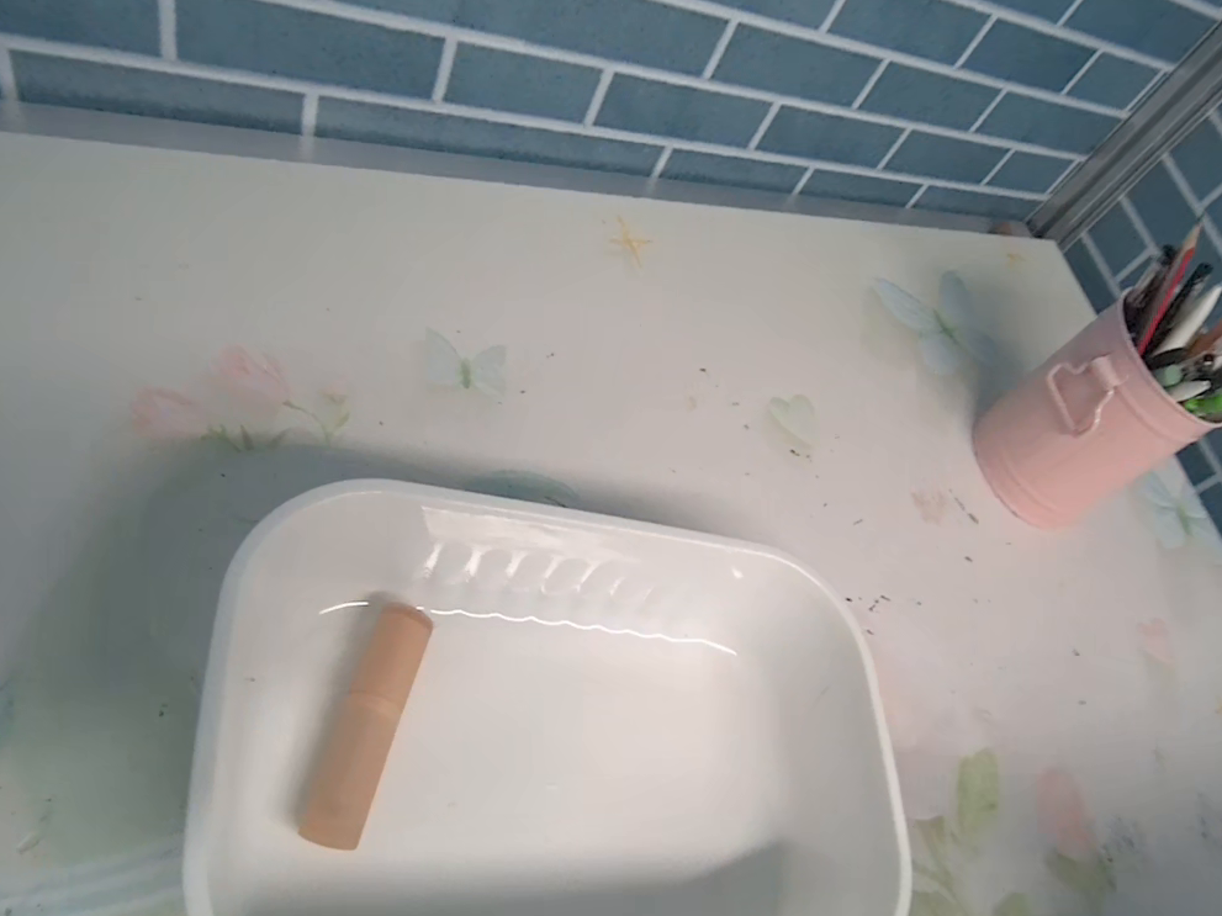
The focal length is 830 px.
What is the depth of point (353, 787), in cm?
28.6
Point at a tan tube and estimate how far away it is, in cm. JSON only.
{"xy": [344, 782], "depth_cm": 28.6}
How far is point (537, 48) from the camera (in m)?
0.439
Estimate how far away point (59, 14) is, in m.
0.349
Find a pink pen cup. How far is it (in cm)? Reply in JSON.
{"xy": [1084, 427], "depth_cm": 49.1}
